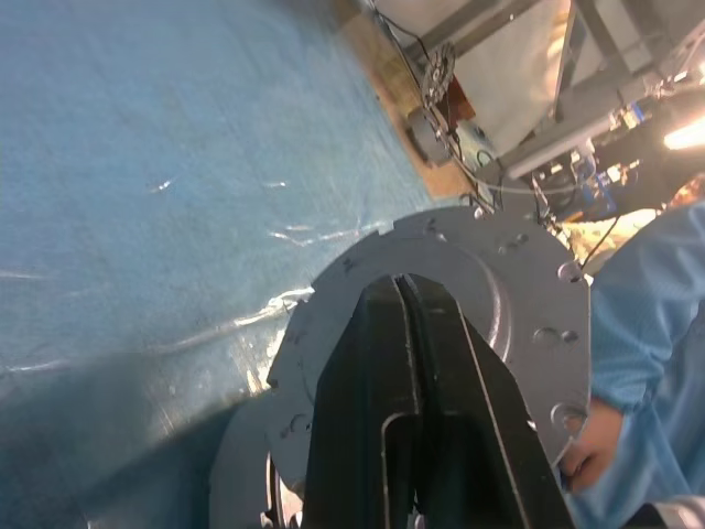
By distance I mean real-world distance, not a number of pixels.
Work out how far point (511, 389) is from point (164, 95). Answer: 8.7 inches
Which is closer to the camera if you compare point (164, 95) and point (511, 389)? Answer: point (511, 389)
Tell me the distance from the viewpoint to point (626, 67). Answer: 28.6 inches
